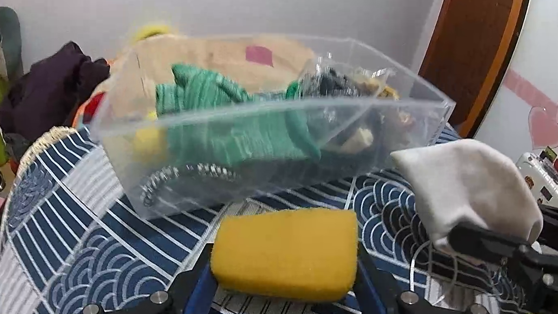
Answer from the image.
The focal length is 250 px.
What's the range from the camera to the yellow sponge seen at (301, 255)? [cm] It's 10.0 cm away.
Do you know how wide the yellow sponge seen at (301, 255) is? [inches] The yellow sponge seen at (301, 255): about 1.5 in.
